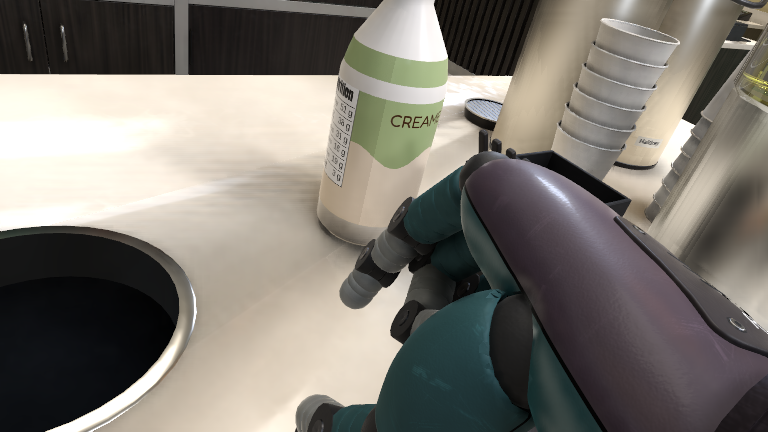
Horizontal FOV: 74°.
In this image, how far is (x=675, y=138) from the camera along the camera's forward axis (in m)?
1.095

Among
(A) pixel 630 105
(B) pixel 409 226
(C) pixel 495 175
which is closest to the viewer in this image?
(C) pixel 495 175

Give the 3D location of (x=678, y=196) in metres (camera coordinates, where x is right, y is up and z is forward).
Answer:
(0.305, 0.020, 0.526)

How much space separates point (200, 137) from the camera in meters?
0.660

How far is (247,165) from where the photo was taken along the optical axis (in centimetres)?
62.5

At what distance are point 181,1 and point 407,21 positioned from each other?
153.3 cm

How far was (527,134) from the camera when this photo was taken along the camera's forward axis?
75.0cm

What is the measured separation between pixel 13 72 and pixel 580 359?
6.337 ft

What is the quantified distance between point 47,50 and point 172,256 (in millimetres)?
1496

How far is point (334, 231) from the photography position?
1.737 feet

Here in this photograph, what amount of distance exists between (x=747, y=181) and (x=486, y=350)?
0.471m

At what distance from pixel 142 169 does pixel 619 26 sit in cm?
58.6

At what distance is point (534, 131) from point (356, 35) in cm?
37.9

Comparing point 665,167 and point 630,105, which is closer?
point 630,105

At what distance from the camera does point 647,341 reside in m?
0.076

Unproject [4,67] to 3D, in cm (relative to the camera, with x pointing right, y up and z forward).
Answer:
(-114.5, 44.8, 153.3)

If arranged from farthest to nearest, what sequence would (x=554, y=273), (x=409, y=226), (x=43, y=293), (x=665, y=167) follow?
(x=665, y=167) → (x=43, y=293) → (x=409, y=226) → (x=554, y=273)

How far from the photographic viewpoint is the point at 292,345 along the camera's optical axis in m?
0.406

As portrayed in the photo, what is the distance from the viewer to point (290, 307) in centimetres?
44.0

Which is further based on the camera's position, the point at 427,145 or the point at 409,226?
the point at 427,145

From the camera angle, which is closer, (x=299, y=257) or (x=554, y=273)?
(x=554, y=273)

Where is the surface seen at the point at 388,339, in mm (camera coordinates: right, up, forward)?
(4, -105, 433)

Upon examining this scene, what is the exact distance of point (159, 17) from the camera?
1.684 m
